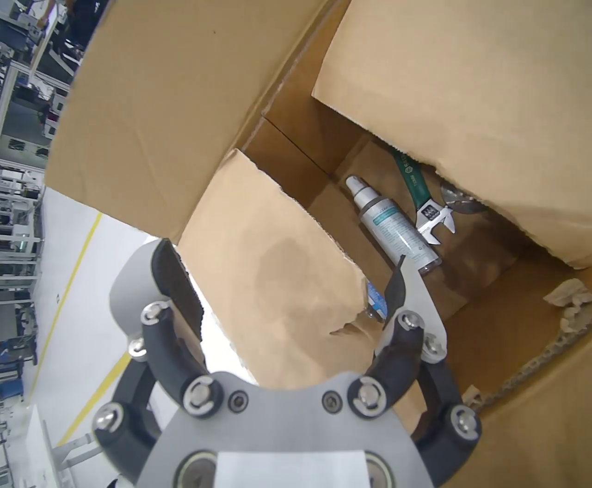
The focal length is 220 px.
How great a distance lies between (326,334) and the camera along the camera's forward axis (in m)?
0.134

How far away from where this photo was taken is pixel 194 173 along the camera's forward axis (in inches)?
8.32

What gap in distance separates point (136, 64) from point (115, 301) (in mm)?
186

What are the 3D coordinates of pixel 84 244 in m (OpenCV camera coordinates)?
(-2.243, -0.013, 2.320)

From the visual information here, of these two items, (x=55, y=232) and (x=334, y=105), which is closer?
(x=334, y=105)

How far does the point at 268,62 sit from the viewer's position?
6.71 inches

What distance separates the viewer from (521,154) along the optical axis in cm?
11.3

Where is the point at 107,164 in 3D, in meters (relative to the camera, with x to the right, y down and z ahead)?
(-0.167, -0.075, 0.195)

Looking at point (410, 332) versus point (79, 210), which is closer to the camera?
point (410, 332)

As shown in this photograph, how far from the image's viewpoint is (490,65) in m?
0.112

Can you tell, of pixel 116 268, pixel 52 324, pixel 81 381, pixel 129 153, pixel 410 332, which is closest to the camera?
pixel 410 332

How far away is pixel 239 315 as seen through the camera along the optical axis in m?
0.171

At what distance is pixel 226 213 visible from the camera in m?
0.188

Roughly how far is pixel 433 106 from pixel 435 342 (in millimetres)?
144

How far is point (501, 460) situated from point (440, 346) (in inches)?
2.61

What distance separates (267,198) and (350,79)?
0.382 feet

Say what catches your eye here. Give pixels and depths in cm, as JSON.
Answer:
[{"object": "spray bottle", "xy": [394, 222], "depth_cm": 24.0}, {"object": "green-handled adjustable wrench", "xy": [417, 192], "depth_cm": 25.1}]

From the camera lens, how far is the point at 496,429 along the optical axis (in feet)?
0.282
